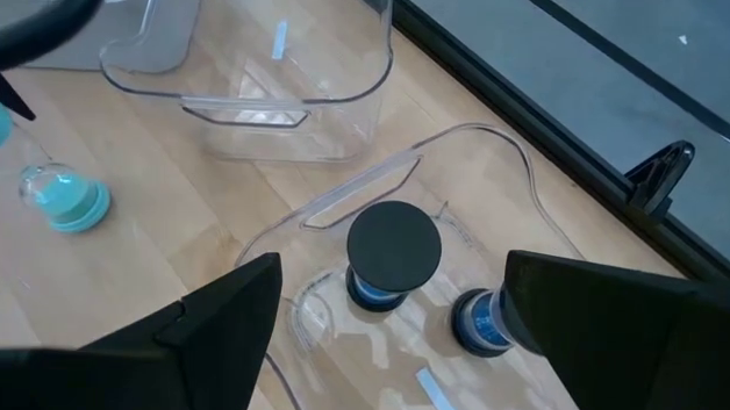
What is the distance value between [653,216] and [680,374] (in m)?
0.28

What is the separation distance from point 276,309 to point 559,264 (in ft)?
0.24

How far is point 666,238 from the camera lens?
283 millimetres

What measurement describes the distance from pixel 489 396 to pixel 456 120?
219mm

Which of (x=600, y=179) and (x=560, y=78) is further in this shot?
(x=560, y=78)

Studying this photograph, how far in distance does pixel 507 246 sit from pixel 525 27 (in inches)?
57.50

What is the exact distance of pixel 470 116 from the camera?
1.103 ft

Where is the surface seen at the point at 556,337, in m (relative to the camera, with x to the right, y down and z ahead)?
(0.044, 0.031, 0.088)

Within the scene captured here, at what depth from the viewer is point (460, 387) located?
25.5cm

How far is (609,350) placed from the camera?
0.236 feet

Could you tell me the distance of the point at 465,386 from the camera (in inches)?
10.06

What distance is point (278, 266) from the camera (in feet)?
0.35

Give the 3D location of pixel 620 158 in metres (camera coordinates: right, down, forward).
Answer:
(0.864, -0.158, 1.280)

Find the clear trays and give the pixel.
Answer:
(272,92)

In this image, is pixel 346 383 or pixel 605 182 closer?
pixel 346 383

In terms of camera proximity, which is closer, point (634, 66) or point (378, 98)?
point (378, 98)

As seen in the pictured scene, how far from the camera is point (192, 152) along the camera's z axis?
311mm

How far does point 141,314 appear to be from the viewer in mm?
263
